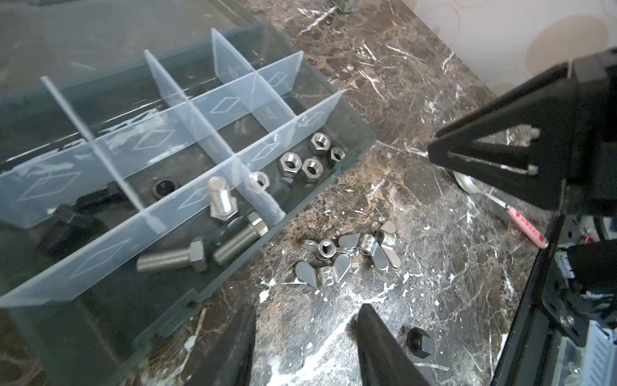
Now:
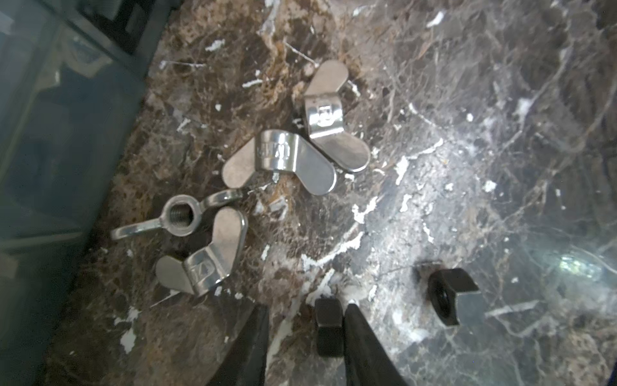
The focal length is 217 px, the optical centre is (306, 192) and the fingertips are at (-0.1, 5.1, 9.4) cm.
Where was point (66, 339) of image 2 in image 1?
[232, 278]
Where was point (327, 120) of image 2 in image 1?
[390, 243]
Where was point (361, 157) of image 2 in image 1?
[397, 263]
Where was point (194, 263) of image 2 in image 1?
[323, 271]
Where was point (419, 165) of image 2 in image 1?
[413, 279]
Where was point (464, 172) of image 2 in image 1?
[428, 292]
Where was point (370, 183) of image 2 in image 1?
[393, 276]
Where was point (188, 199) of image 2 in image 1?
[332, 243]
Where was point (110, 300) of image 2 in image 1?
[264, 269]
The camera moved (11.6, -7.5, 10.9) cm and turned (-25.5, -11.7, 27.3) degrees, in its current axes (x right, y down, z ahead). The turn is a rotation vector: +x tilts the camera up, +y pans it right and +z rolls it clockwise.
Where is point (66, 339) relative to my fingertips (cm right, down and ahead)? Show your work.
Match in image 1: (232, 278)
Lens distortion: small
Corrected for the turn = (232, 278) rotated by (25.5, 11.7, -27.3) degrees = (302, 191)
Shift in x = 302 - 66 = 236 px
Pixels from centre = 302 - 306 = -4 px
Depth = (focal length * move right - pixels from centre * move ahead) / shift = (217 * 11.6 - (-4) * 10.9) / 236 = (2517.2 - (-43.6)) / 236 = 2560.8 / 236 = 10.9 cm
Right of the camera ~ -12.1 cm
Down from the camera ~ 7.0 cm
From the fingertips = (right, down, depth) - fingertips = (-12.1, 7.0, 10.9) - (-0.1, 5.1, 9.4) = (-12.0, 1.9, 1.5) cm
Between the fingers? no
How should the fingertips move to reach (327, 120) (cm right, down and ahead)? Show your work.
Match in image 1: (390, 243)
Lens distortion: small
Corrected for the turn = (390, 243) rotated by (25.5, 11.7, -27.3) degrees = (442, 85)
Shift in x = 442 - 327 = 115 px
Pixels from centre = 442 - 306 = 136 px
Depth = (focal length * move right - pixels from centre * move ahead) / shift = (217 * 11.6 - 136 * 10.9) / 115 = (2517.2 - 1482.4) / 115 = 1034.8 / 115 = 9.0 cm
Right of the camera ~ 0.9 cm
Down from the camera ~ -2.8 cm
From the fingertips = (right, down, depth) - fingertips = (0.9, -2.8, 9.0) - (-0.1, 5.1, 9.4) = (1.0, -7.9, -0.4) cm
Between the fingers? no
